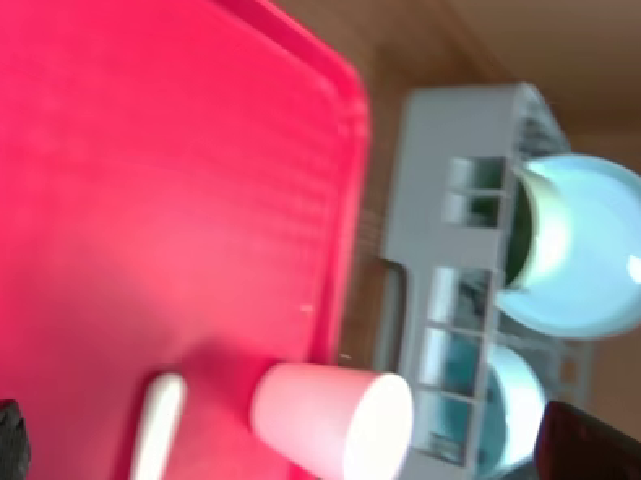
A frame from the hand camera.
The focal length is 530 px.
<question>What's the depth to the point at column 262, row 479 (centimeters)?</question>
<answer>35.8 cm</answer>
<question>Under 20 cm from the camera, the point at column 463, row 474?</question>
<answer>no</answer>
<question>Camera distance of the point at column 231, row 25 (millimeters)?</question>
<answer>307 mm</answer>
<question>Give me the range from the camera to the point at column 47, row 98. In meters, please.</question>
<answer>0.224 m</answer>
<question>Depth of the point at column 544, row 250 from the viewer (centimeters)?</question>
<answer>42.3 cm</answer>
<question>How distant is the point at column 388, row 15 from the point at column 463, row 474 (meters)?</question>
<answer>0.379 m</answer>
